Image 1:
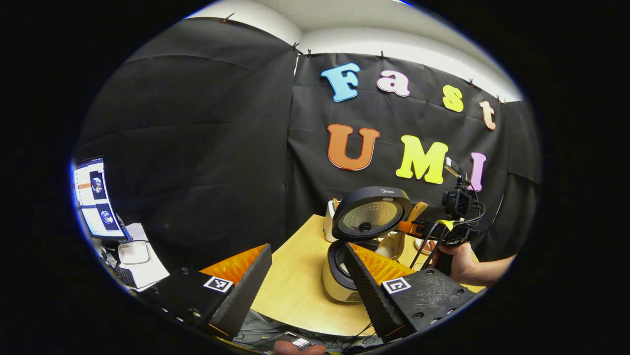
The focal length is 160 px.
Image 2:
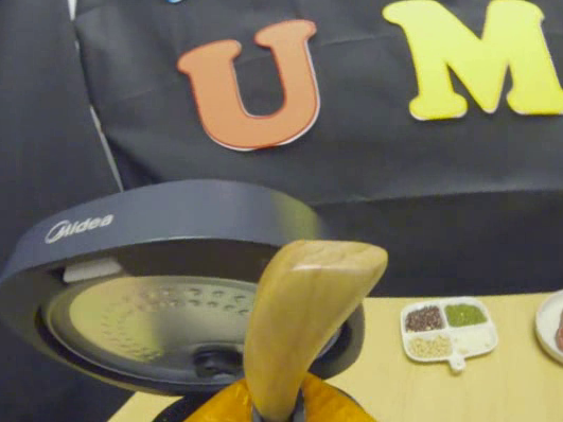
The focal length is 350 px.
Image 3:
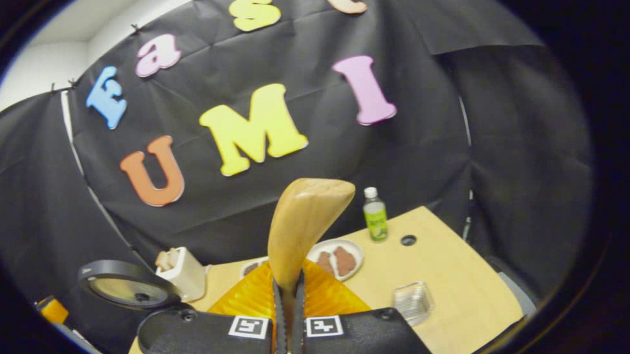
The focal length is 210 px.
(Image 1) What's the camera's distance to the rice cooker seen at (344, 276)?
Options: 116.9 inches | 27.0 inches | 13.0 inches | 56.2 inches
13.0 inches
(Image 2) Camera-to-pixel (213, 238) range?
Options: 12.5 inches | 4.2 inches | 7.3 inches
4.2 inches
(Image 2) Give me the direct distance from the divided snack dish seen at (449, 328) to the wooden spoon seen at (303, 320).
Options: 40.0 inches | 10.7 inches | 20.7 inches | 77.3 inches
20.7 inches
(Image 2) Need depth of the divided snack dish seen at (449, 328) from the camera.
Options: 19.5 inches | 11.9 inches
19.5 inches
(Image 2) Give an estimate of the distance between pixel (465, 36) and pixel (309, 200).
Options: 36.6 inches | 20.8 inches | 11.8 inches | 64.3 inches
20.8 inches
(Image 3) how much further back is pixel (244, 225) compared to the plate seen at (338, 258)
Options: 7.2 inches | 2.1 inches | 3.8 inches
7.2 inches
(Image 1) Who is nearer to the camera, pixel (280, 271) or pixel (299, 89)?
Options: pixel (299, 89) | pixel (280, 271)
pixel (280, 271)
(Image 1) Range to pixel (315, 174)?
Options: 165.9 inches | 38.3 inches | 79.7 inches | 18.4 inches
38.3 inches
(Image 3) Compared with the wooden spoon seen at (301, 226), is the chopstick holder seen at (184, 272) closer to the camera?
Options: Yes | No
No
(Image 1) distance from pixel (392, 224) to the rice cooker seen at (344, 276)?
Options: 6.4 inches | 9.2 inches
9.2 inches
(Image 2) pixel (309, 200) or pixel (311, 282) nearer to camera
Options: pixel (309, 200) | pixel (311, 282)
pixel (311, 282)
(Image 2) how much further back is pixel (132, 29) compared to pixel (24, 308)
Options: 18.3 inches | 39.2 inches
18.3 inches
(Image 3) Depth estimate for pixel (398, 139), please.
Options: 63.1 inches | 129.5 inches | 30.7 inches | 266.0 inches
30.7 inches
